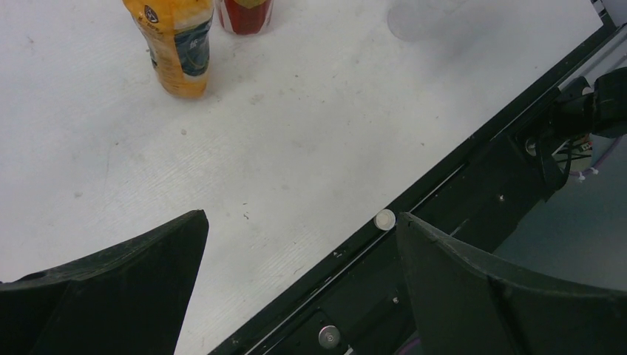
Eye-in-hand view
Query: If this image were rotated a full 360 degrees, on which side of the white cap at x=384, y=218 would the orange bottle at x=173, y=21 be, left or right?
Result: left
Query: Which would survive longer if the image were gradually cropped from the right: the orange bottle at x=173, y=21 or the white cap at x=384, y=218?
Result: the orange bottle
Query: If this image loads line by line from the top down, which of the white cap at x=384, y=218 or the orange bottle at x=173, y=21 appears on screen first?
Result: the orange bottle
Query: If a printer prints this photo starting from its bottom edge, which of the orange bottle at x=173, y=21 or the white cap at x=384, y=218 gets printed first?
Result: the white cap
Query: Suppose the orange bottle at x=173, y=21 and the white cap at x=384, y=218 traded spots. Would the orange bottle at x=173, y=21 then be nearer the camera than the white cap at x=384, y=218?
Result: no
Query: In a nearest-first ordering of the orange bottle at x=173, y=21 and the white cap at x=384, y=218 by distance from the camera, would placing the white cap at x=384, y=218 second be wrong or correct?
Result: correct
